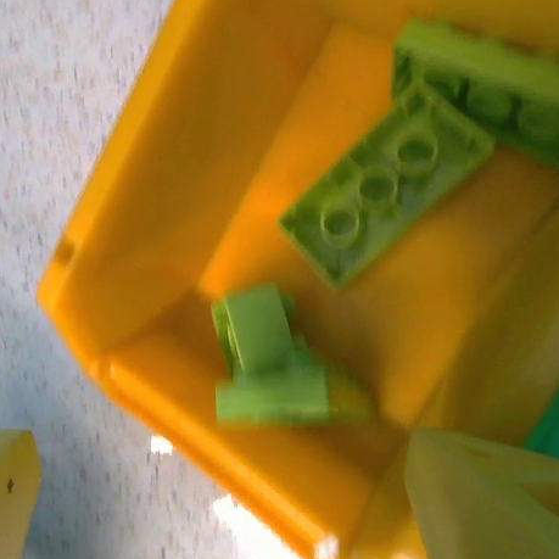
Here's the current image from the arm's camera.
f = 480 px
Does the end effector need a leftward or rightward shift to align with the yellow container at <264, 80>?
right
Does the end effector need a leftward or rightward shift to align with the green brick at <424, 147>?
right
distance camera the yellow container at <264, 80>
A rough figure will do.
0.16 metres
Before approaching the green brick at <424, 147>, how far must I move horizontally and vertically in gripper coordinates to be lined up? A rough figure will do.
right by 0.06 metres, then up by 0.04 metres
